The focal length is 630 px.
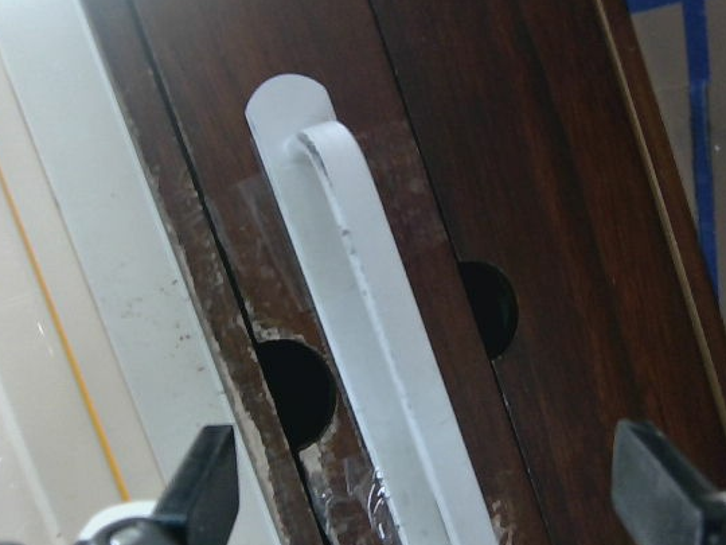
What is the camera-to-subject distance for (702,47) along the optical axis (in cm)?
23.9

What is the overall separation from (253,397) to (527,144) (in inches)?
5.53

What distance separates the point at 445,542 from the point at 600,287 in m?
0.12

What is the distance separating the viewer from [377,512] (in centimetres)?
21.7

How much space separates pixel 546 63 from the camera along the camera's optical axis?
248mm

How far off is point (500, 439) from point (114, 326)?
14.2 centimetres

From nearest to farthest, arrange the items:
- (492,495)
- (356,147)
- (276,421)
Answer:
(356,147), (276,421), (492,495)

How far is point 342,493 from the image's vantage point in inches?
8.43

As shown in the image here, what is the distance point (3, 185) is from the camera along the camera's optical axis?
0.19 metres

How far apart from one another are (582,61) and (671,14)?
37mm

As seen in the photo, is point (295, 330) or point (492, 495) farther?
point (492, 495)

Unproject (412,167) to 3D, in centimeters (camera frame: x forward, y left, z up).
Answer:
(22.8, -1.8, 3.8)

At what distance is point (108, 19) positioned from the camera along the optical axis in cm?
19.7

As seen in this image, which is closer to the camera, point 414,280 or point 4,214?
point 4,214

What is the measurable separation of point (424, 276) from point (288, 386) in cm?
6.2

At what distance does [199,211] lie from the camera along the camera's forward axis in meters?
0.20

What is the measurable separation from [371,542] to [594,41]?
0.21 m

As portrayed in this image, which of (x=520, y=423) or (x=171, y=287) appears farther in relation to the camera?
(x=520, y=423)

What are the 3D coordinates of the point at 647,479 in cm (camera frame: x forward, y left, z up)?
(12.4, -5.7, -4.1)

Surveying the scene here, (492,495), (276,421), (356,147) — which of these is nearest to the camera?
(356,147)

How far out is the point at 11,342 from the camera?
0.19m

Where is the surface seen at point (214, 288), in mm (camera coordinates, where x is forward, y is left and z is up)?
(203, 48, -5)

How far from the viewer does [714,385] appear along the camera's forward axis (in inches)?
10.68
